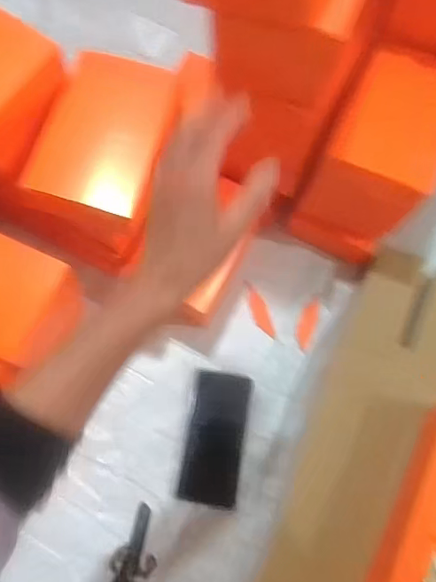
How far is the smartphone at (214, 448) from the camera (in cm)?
63.9
